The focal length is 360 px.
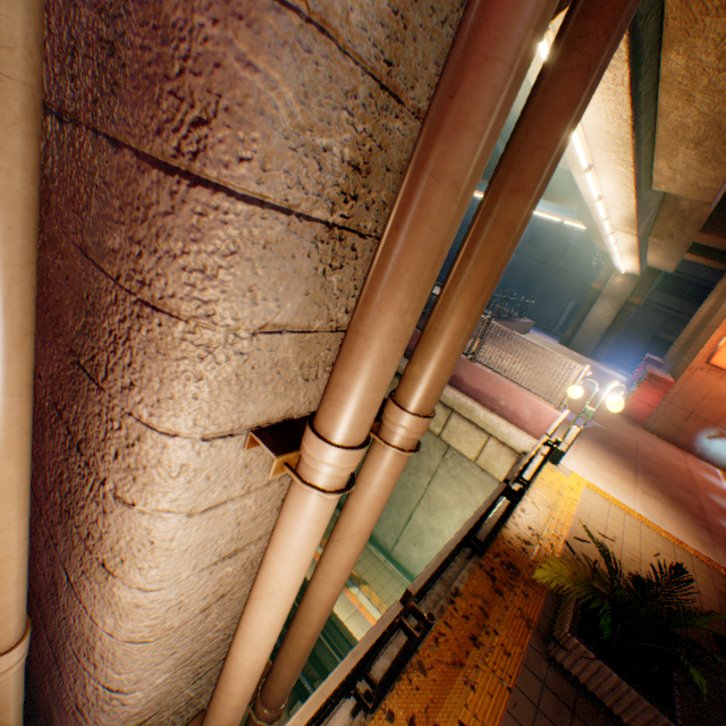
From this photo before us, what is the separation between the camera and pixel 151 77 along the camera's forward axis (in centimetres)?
92

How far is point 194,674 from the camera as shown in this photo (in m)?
2.16

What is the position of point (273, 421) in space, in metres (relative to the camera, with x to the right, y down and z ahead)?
(-0.36, 0.24, 1.48)

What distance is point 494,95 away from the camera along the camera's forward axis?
2.84 ft

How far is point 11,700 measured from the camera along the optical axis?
1.78 m

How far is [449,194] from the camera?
95cm

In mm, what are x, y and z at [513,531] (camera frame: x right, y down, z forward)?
(2336, 2618, 5641)

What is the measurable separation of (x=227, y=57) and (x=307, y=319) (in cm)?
74

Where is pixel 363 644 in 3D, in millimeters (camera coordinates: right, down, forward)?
(4, 1758, 2264)

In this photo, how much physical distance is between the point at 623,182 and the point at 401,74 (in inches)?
391

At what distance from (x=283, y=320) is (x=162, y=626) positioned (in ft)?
5.10

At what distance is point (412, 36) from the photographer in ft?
3.43

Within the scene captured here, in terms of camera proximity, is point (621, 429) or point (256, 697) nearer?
point (256, 697)

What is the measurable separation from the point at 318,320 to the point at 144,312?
1.84 feet

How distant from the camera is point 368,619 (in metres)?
10.1

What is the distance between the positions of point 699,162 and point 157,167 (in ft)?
34.8

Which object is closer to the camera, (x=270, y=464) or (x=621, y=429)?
(x=270, y=464)

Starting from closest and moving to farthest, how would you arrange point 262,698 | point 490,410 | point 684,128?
point 262,698, point 684,128, point 490,410

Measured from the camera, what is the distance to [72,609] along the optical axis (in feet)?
5.90

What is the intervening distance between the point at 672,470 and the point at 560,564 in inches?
394

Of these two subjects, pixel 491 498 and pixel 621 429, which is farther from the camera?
pixel 621 429

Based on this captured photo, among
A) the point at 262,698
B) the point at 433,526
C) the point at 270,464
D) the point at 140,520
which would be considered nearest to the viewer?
the point at 140,520

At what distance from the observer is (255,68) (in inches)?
33.1
